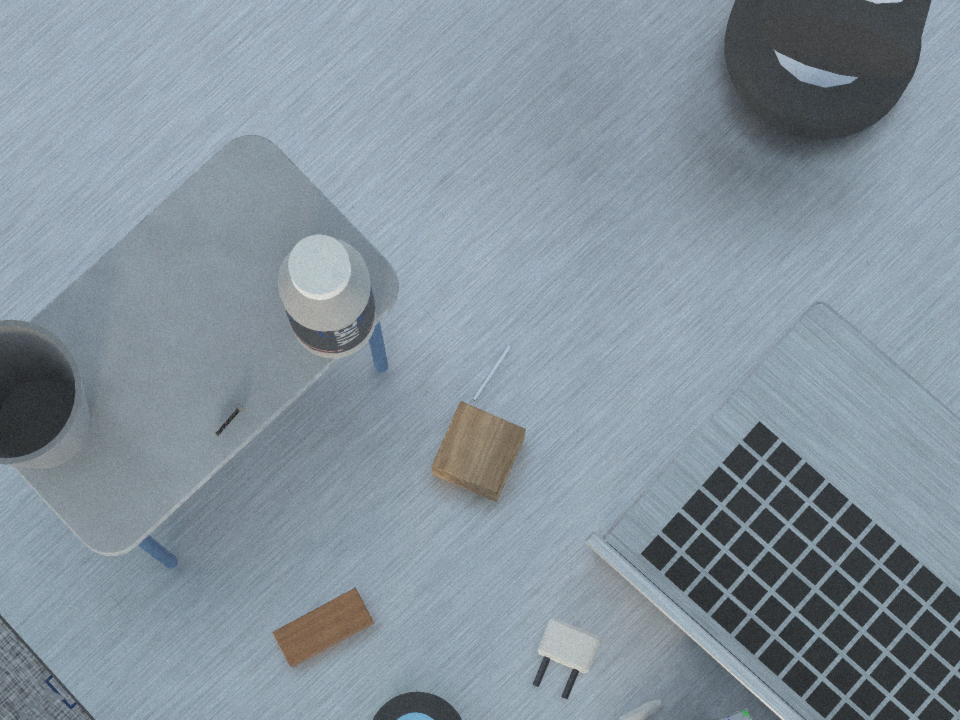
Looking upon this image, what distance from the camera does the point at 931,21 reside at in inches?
61.42

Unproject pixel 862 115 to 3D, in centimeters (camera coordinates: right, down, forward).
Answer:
(23.9, -15.3, 151.3)

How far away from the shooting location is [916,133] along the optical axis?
5.075 feet

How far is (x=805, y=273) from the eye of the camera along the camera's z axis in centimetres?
153.0

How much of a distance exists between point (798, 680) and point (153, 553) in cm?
39.7

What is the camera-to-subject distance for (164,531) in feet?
4.92

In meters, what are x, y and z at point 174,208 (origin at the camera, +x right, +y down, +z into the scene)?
(-0.166, -0.082, 1.320)

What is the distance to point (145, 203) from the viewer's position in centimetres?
153.7

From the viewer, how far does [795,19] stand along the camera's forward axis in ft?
4.49

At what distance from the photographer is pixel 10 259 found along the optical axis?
5.020 feet

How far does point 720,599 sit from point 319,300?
0.40 m

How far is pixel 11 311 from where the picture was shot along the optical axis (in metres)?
1.52

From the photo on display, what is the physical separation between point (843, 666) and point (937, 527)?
10.4cm

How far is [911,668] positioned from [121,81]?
0.62 meters
